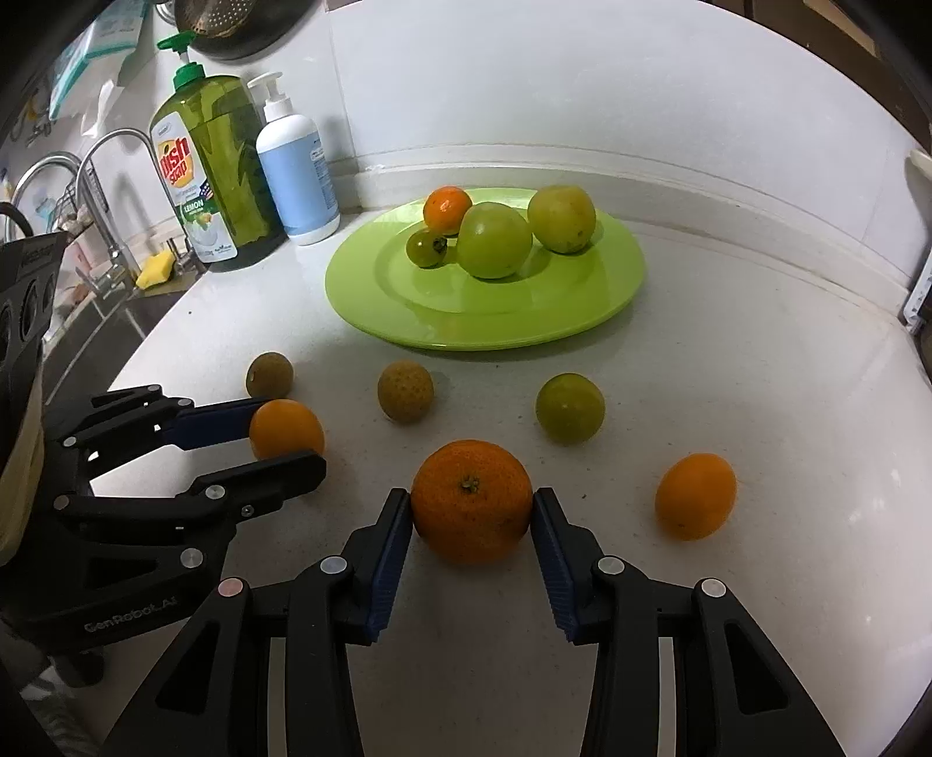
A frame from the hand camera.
- How wide do my fingers need to spread to hold the round mandarin?
- 3.8 centimetres
- Which is nearer in depth, the blue pump bottle at <296, 174> or the round mandarin?
- The round mandarin
